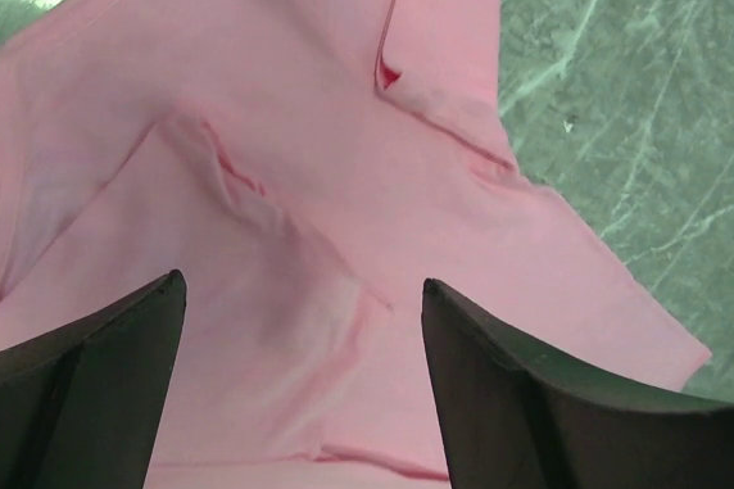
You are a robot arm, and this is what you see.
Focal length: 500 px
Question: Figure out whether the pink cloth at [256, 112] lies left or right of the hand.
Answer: left

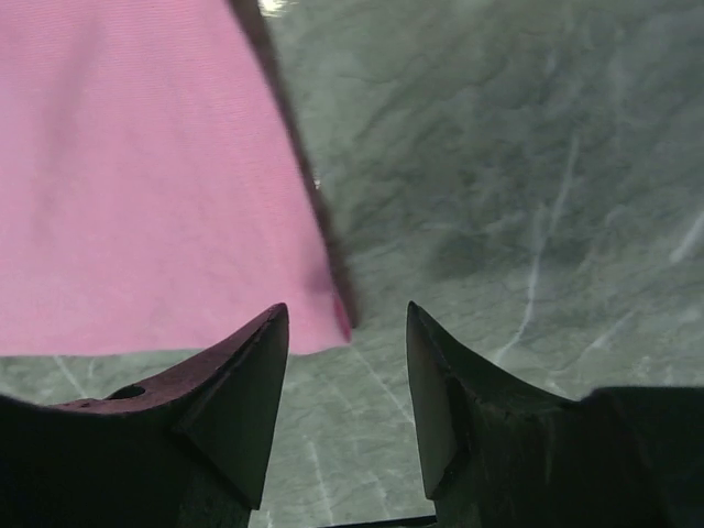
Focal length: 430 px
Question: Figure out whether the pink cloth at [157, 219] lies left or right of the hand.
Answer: left

